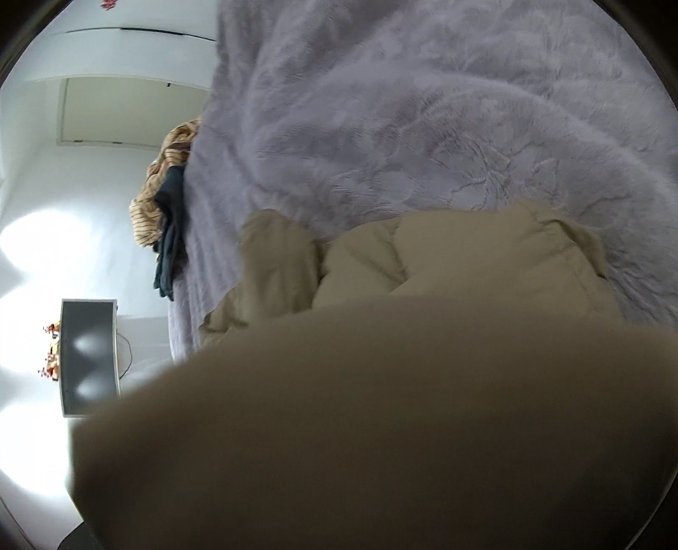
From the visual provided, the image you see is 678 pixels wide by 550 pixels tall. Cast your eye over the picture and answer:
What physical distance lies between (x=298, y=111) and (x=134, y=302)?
5.855 ft

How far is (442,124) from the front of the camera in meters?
0.142

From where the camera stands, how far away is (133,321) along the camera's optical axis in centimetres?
135.8

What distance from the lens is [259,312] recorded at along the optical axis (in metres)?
0.208

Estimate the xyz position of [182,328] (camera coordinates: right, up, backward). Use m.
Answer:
(-0.441, -0.117, -0.675)

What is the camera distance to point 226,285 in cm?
42.4

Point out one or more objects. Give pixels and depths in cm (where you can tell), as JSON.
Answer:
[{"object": "dark screen", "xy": [88, 355]}, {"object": "jacket", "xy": [381, 401]}, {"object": "bed cover", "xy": [423, 126], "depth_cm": 15.4}]

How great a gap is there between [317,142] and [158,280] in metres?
0.825

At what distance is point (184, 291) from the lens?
70.3 cm

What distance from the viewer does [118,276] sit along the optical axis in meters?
1.397

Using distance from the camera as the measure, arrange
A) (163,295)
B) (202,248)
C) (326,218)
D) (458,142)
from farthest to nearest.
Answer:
(163,295) > (202,248) > (326,218) > (458,142)

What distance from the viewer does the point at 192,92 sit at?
1.372 meters

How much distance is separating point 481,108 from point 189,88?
2.187 m

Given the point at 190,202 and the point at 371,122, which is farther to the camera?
the point at 190,202

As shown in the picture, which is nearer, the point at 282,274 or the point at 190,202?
the point at 282,274

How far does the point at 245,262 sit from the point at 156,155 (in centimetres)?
287.8

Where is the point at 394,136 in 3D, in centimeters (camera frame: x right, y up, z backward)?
(4.8, 11.9, -17.6)

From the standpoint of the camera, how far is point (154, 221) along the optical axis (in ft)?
2.535
